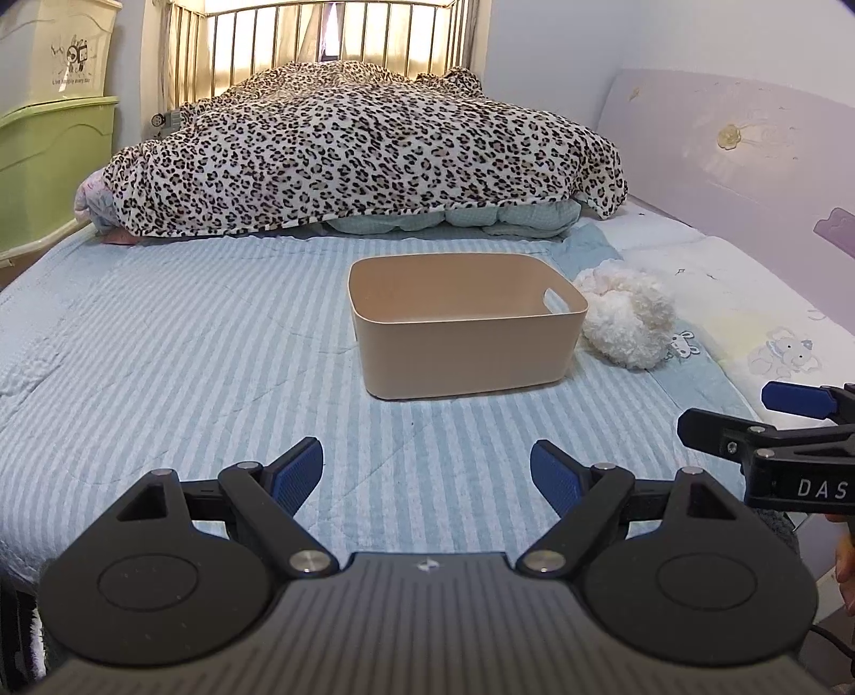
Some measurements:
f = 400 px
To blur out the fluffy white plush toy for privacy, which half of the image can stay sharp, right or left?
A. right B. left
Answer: B.
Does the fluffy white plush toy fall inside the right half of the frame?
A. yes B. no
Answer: A.
